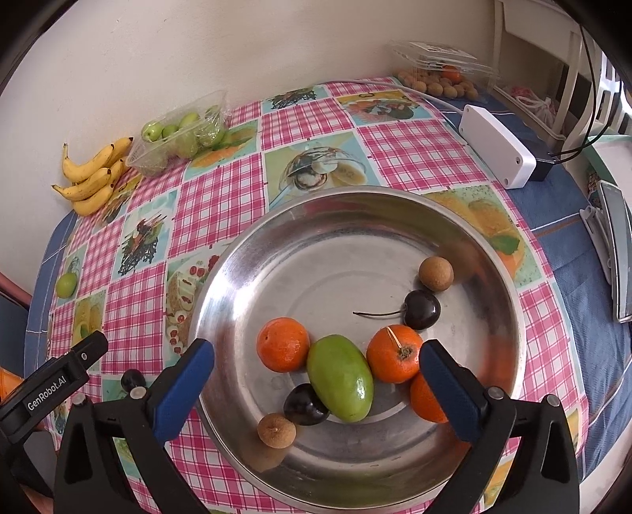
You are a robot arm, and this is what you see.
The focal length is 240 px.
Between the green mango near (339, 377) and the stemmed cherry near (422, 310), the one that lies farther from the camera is the stemmed cherry.
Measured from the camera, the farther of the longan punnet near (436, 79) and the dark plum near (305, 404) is the longan punnet.
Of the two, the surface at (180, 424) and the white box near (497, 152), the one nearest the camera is the surface at (180, 424).
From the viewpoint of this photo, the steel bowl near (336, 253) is 193 mm away.
